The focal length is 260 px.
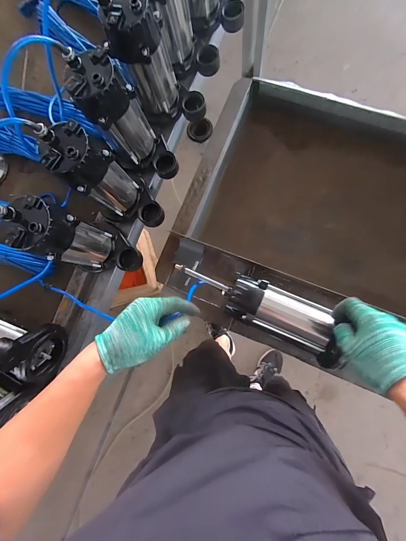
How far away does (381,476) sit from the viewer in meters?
1.133

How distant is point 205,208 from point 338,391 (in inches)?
43.89

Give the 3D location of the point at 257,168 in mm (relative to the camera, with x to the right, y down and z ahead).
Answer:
(168, -315, 802)

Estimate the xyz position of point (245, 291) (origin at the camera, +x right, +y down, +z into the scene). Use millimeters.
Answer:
(81, 39, 488)

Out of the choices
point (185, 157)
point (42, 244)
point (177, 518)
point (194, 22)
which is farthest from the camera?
point (185, 157)

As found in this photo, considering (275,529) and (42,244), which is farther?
(42,244)

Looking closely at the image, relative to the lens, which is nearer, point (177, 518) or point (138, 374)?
point (177, 518)

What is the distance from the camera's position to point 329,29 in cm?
157.9

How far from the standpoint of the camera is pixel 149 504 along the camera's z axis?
214mm

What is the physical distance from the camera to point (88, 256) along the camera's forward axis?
54.4 centimetres

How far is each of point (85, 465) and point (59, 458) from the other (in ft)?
3.999

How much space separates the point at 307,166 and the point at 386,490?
1399 mm

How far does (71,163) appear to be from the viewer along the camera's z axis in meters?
0.416

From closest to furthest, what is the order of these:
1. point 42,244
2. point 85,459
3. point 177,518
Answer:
1. point 177,518
2. point 42,244
3. point 85,459

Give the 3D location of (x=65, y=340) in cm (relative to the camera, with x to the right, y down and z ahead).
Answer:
(-32.7, 16.6, 61.9)

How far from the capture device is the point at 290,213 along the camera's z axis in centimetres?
81.6

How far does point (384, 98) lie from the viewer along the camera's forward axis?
4.811ft

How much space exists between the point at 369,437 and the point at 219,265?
1.186 metres

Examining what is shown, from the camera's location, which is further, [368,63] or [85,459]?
[368,63]

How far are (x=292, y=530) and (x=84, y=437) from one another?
137.0cm

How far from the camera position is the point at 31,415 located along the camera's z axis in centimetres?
30.5

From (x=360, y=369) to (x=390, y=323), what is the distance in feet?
0.241

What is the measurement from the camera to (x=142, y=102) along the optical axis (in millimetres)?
589
